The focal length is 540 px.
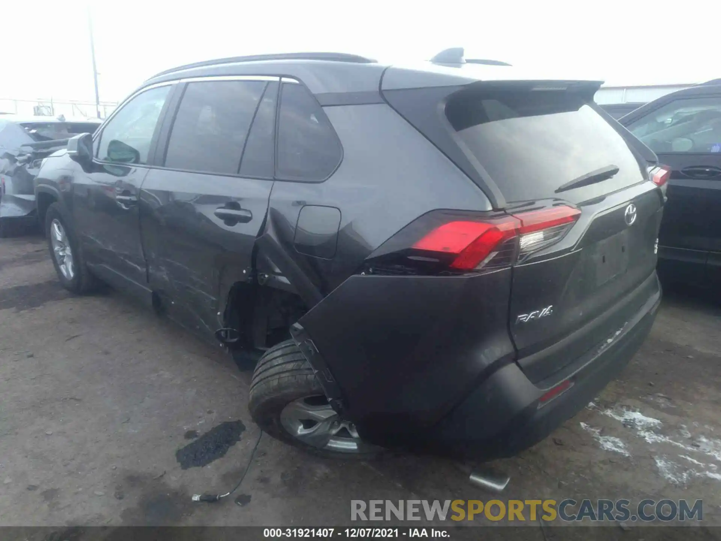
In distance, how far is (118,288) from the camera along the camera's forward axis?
13.1 feet

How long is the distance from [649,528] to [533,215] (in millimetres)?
1476

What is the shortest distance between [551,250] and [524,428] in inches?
25.2

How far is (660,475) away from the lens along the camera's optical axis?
2564 mm

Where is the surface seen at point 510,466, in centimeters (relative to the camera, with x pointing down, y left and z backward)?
(96, -74, -264)

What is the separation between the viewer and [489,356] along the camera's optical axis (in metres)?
1.85

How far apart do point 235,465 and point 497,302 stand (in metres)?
1.64

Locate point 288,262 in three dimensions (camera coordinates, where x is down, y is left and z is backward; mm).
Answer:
(-33, 310, -2312)

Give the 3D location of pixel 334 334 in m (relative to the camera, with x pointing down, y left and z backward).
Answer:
(0.25, 0.10, -2.06)

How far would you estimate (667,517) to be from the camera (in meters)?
2.32

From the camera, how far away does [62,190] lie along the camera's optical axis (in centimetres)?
437

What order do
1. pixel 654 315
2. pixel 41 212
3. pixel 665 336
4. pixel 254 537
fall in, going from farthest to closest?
pixel 41 212, pixel 665 336, pixel 654 315, pixel 254 537

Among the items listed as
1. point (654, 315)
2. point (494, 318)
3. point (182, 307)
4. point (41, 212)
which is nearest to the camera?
point (494, 318)

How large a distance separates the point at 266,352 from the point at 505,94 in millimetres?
1650

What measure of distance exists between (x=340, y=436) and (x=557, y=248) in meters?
1.36

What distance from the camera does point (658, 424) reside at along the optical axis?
2957 millimetres

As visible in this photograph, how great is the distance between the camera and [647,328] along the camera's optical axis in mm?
2654

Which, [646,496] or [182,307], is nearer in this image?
[646,496]

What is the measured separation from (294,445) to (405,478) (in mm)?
565

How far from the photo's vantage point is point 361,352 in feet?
6.63

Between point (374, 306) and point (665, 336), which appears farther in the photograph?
point (665, 336)

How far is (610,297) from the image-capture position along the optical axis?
2299 mm
